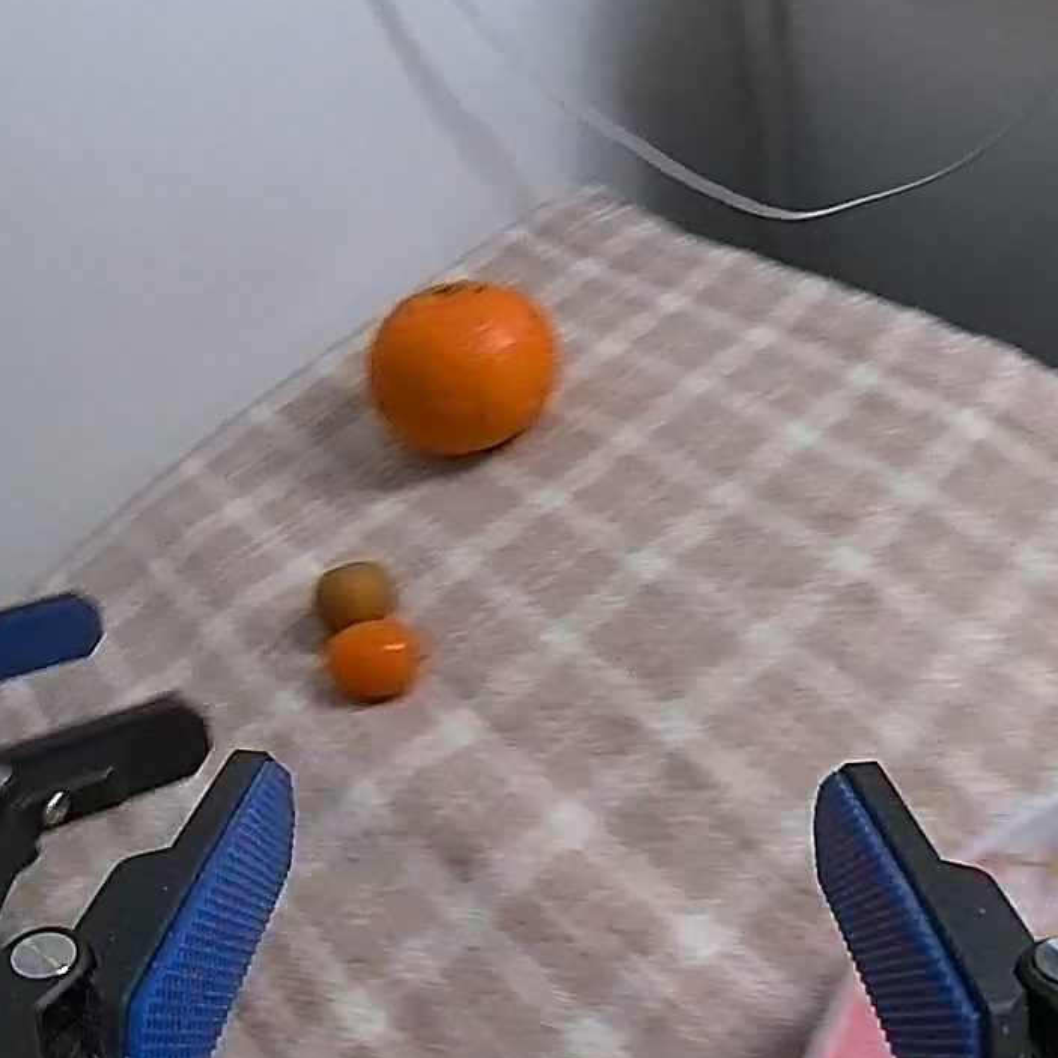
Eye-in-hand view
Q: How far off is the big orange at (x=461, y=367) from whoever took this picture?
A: 325 millimetres
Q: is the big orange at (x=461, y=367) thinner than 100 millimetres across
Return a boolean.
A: True
